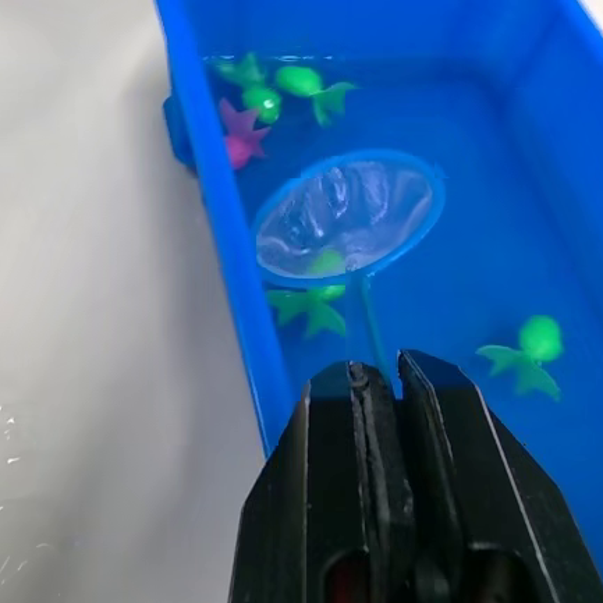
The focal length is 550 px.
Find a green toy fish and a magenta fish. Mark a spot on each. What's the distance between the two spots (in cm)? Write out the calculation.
Green toy fish: pixel (244, 73), depth: about 24.3 cm
Magenta fish: pixel (241, 139), depth: about 23.7 cm
Gap in the image plane: about 3.3 cm
Depth gap = 24.3 - 23.7 = 0.6 cm
Distance = sqrt(gap in the image plane^2 + depth gap^2) = sqrt(3.3^2 + 0.6^2) = 3.4 cm
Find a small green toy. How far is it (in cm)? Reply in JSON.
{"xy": [538, 334], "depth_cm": 22.5}
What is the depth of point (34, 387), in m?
0.20
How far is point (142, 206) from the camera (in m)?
0.24
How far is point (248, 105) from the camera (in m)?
0.24
